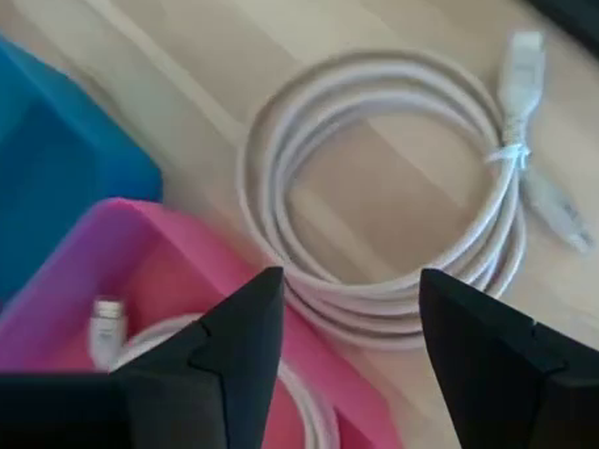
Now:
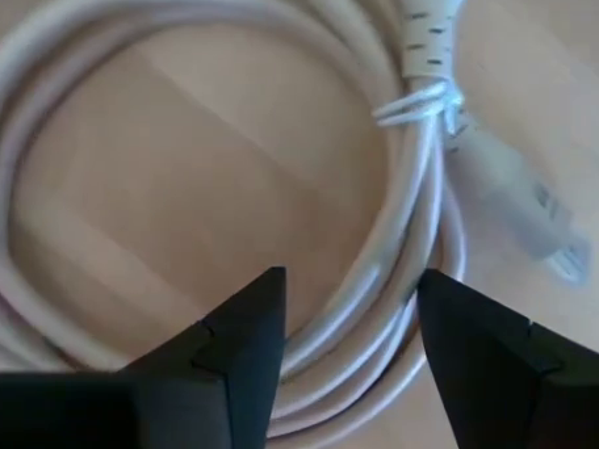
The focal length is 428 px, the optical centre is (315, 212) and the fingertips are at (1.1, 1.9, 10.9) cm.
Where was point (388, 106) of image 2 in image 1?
[491, 154]
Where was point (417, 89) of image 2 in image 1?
[507, 145]
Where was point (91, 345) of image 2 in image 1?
[324, 271]
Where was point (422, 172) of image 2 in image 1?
[504, 190]
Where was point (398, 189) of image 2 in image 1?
[491, 199]
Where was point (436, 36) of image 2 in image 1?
[519, 123]
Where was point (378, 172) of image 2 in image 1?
[481, 190]
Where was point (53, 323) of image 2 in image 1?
[307, 256]
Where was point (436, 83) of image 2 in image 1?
[517, 143]
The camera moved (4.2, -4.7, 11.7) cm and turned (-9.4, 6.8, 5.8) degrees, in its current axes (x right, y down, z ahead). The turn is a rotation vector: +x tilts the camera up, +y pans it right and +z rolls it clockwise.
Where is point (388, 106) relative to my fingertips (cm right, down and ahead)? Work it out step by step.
Same point in image 1: (491, 154)
Lens distortion: small
With the camera's turn undone = (491, 154) rotated by (9.4, -6.8, -5.8) degrees = (430, 69)
Shift in x = 430 - 388 = 42 px
Pixels from centre = 430 - 315 = 115 px
Depth = (focal length * move right - pixels from centre * move ahead) / shift = (428 * 4.2 - 115 * 11.7) / 42 = (1797.6 - 1345.5) / 42 = 452.1 / 42 = 10.8 cm
Right of the camera = (x - centre x) * depth / focal length = (388 - 315) * 10.8 / 428 = 1.8 cm
Down from the camera = (y - centre y) * depth / focal length = (106 - 212) * 10.8 / 428 = -2.7 cm
Offset = (right, down, depth) - fingertips = (1.8, -2.7, 10.8) - (1.1, 1.9, 10.9) = (0.7, -4.6, -0.1) cm
Between the fingers? no
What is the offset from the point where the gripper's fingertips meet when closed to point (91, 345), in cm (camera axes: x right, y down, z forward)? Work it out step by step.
Same point in image 1: (324, 271)
Lens distortion: small
With the camera's turn undone = (324, 271) rotated by (9.4, -6.8, -5.8) degrees = (276, 202)
Shift in x = 276 - 91 = 185 px
Pixels from centre = 276 - 315 = -39 px
Depth = (focal length * move right - pixels from centre * move ahead) / shift = (428 * 4.2 - (-39) * 11.7) / 185 = (1797.6 - (-456.3)) / 185 = 2253.9 / 185 = 12.2 cm
Right of the camera = (x - centre x) * depth / focal length = (91 - 315) * 12.2 / 428 = -6.4 cm
Down from the camera = (y - centre y) * depth / focal length = (345 - 212) * 12.2 / 428 = 3.8 cm
Offset = (right, down, depth) - fingertips = (-6.4, 3.8, 12.2) - (1.1, 1.9, 10.9) = (-7.5, 1.9, 1.3) cm
Between the fingers? no
